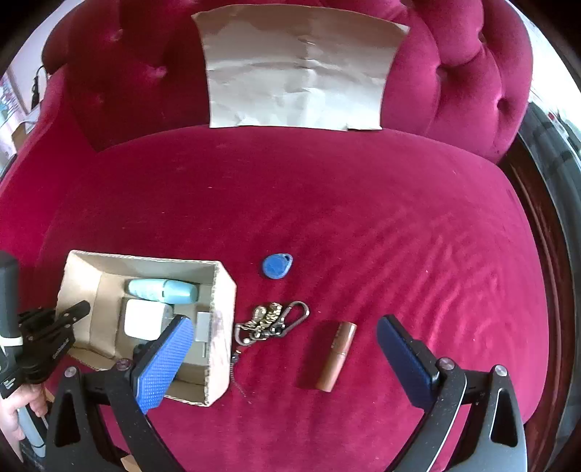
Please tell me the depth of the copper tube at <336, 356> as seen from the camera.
19.2 cm
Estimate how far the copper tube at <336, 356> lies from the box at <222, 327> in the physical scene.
10.9 cm
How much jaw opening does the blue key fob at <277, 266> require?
3.1 cm
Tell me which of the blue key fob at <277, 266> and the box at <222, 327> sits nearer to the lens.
the box
